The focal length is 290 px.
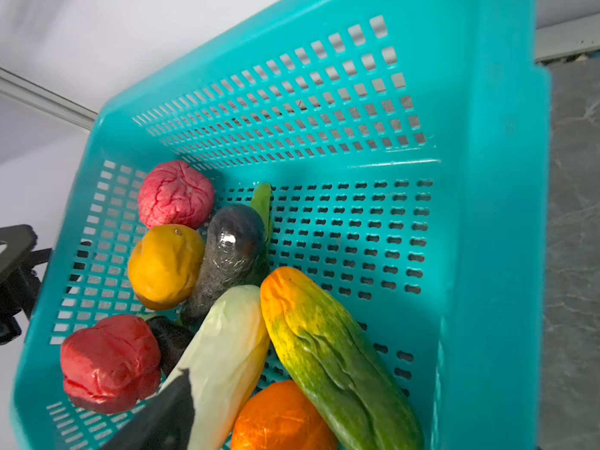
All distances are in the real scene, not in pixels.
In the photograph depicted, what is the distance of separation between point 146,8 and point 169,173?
0.14m

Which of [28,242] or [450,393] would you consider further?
[28,242]

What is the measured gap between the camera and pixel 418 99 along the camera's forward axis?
143 mm

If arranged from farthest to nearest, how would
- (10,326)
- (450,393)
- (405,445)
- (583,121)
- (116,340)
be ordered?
1. (10,326)
2. (116,340)
3. (583,121)
4. (405,445)
5. (450,393)

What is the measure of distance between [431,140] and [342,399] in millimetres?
136

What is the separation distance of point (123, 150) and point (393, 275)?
28.4cm

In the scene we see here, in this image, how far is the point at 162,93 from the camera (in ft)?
0.70

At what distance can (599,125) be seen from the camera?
131mm

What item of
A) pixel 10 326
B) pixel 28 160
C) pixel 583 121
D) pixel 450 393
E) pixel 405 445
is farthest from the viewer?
pixel 28 160

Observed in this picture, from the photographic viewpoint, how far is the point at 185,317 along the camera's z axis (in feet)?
0.81

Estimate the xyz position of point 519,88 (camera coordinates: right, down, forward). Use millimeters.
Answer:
(55, -32, 69)

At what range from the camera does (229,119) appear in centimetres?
21.4

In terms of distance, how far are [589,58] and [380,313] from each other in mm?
169

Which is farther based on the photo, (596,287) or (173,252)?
(173,252)

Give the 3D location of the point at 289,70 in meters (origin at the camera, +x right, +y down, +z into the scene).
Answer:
(-0.005, -0.078, 0.156)

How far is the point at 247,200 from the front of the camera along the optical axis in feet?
0.90

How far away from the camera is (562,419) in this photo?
0.12 meters

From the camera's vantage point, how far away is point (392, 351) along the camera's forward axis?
160 mm

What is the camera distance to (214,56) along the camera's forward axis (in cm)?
16.7

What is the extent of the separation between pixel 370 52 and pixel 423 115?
0.04 metres

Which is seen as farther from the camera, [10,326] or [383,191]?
[10,326]

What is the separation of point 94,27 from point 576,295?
1.491 ft

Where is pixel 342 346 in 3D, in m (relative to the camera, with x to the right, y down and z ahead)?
(0.020, 0.050, 0.126)
